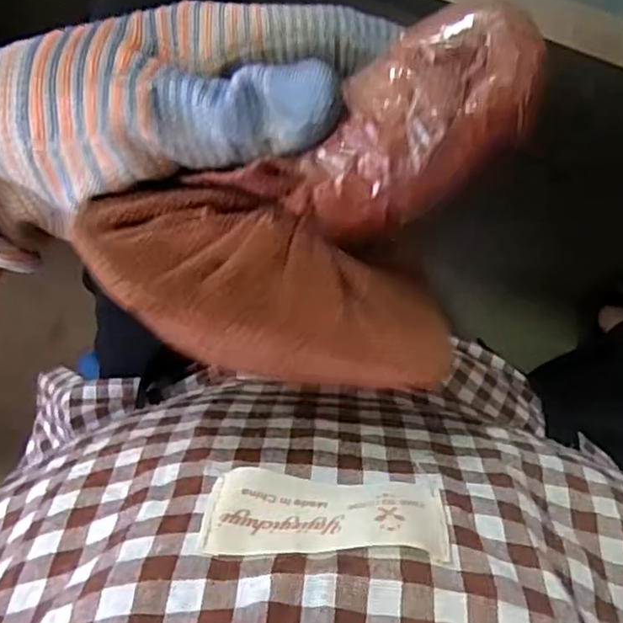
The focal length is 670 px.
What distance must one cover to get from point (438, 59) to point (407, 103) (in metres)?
0.014

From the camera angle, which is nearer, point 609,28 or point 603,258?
point 609,28

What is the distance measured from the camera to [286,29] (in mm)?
205

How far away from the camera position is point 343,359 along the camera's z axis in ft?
0.583

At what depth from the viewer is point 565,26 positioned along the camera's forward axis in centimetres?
36.8

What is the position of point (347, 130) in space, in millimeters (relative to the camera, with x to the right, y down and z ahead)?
(10, -51, 190)

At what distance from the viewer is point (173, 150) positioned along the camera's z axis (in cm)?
18.8

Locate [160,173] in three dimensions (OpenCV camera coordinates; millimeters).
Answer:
(-44, -40, 195)

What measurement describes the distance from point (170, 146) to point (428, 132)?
0.235 ft

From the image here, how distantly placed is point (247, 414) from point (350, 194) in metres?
0.085

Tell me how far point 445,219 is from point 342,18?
62.8cm

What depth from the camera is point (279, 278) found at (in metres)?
0.184

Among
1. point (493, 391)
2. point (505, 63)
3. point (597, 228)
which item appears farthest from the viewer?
point (597, 228)

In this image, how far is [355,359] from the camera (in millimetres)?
179

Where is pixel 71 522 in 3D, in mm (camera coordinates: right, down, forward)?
(-66, 58, 185)

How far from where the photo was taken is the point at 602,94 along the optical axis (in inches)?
28.25

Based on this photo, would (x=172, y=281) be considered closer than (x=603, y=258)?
Yes

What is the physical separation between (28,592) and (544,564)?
0.132m

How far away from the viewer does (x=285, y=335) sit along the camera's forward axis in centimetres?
17.4

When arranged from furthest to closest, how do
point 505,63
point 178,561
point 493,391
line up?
point 493,391 > point 505,63 > point 178,561

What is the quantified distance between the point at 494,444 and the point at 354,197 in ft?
0.319

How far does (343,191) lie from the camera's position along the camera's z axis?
0.634 ft

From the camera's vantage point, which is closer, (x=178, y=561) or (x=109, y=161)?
(x=178, y=561)
